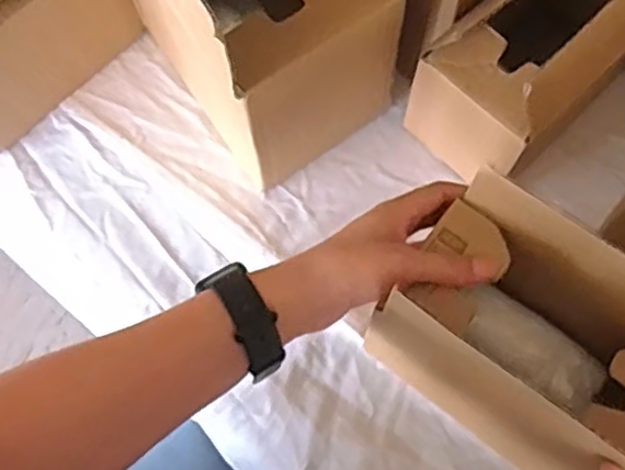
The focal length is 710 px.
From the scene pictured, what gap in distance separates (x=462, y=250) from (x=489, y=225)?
2.4cm

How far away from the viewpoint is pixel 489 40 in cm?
46.8

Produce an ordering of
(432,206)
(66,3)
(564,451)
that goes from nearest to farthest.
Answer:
(564,451), (432,206), (66,3)

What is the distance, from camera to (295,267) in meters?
0.42

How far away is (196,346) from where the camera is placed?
0.38 metres

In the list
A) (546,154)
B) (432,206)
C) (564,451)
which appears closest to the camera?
(564,451)

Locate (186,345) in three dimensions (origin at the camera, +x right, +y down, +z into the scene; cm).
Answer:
(-6.6, 5.7, 38.3)

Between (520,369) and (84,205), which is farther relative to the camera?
(84,205)

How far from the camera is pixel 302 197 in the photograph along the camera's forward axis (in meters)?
0.57

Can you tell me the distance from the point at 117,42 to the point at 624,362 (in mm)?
459

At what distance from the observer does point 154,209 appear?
0.56 metres

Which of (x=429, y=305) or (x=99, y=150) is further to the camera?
(x=99, y=150)

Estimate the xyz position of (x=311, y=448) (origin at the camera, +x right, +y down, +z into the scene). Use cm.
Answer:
(0.0, 14.8, 51.1)

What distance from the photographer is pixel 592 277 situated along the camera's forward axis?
0.42 metres

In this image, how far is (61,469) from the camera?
1.163 ft

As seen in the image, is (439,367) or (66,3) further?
(66,3)

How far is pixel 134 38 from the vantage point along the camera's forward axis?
61.1 cm

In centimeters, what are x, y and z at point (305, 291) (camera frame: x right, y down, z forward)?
(-0.4, 3.1, 40.8)

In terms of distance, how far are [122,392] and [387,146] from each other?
0.32 meters

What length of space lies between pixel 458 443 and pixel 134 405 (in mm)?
250

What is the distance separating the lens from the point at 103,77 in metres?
0.60

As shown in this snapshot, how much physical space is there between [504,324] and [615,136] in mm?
210

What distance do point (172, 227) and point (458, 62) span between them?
0.25 meters
